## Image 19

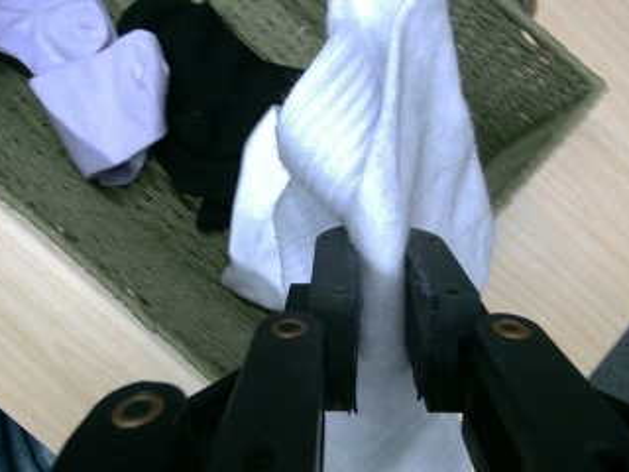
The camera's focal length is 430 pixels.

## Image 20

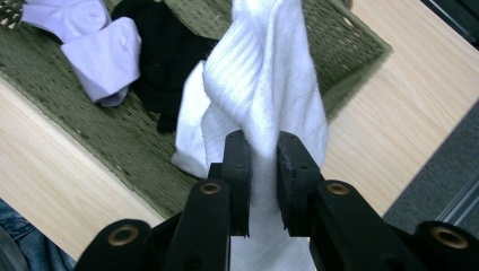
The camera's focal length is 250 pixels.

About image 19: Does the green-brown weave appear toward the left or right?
left
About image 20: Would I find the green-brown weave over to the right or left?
left
